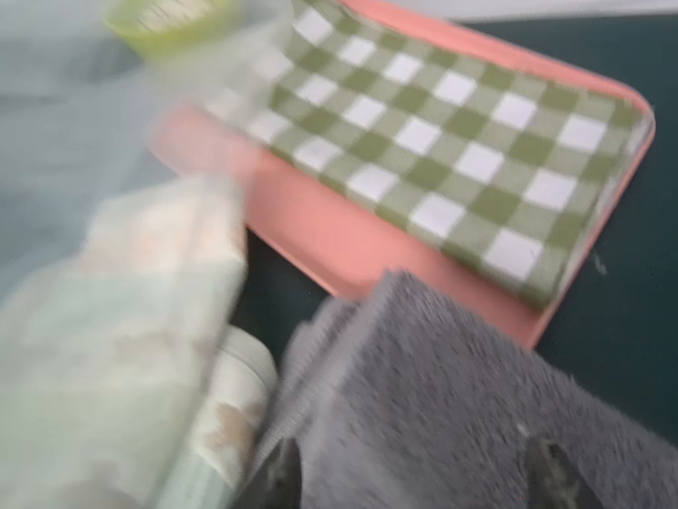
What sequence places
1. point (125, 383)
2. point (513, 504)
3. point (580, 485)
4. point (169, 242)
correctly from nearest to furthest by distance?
1. point (580, 485)
2. point (513, 504)
3. point (125, 383)
4. point (169, 242)

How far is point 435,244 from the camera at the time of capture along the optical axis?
24.7 centimetres

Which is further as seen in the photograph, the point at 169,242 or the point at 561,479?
the point at 169,242

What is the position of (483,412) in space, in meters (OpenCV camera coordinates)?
(0.053, 0.053, 0.156)

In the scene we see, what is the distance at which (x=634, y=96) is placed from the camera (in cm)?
28.5

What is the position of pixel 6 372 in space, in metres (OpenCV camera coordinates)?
(-0.164, 0.054, 0.248)

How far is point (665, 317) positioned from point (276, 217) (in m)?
0.227

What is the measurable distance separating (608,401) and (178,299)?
20.9cm

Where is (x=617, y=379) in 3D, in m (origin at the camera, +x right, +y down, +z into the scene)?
(0.135, 0.056, 0.199)

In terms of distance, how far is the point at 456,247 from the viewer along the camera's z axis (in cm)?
24.1

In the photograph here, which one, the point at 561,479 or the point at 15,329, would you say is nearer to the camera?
the point at 561,479

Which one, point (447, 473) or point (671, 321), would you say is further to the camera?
point (671, 321)

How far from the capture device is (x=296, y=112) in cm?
33.5

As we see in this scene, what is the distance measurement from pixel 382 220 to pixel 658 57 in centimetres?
25.7

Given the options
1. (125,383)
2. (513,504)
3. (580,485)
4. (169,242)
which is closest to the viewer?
(580,485)

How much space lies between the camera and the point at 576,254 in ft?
0.757

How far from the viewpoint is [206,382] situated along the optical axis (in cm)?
19.9

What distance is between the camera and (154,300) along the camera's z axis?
0.234 meters

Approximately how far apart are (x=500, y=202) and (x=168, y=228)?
197 millimetres

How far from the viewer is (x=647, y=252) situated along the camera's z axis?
22.7 centimetres

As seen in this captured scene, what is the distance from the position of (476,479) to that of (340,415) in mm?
50

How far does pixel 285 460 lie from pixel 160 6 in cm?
40.4

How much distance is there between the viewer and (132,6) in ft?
1.281
